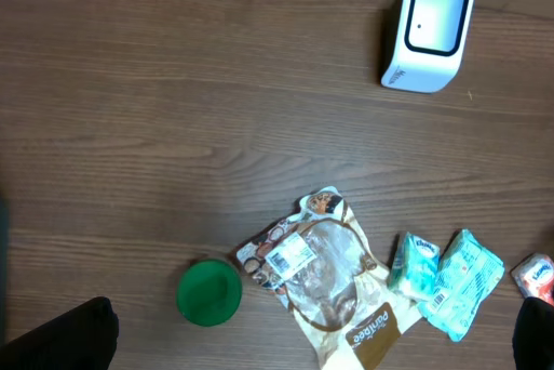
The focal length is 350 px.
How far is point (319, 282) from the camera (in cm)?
43.3
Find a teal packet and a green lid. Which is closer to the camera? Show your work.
Teal packet: at (415, 265), depth ≈ 43.0 cm
Green lid: at (208, 291), depth ≈ 35.6 cm
Compare the depths: 35.6 < 43.0
Closer: green lid
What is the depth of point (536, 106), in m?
0.52
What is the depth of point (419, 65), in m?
0.43
